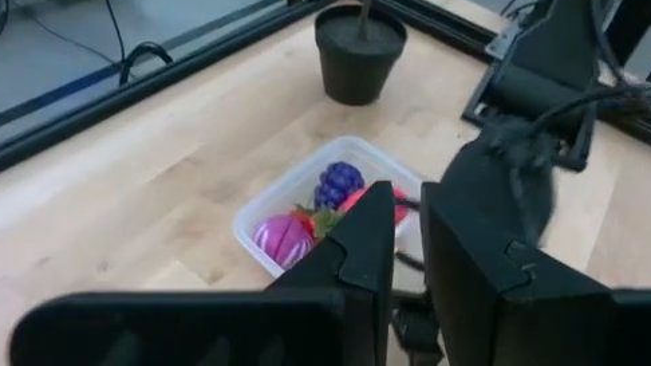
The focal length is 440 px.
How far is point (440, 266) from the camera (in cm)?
8.7
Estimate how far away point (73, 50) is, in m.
1.906
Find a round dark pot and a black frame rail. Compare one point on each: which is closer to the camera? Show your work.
Round dark pot: at (356, 59), depth: about 53.1 cm
Black frame rail: at (454, 31), depth: about 76.5 cm
Comparison: 53.1 < 76.5
Closer to the camera: round dark pot
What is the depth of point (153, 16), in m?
2.203
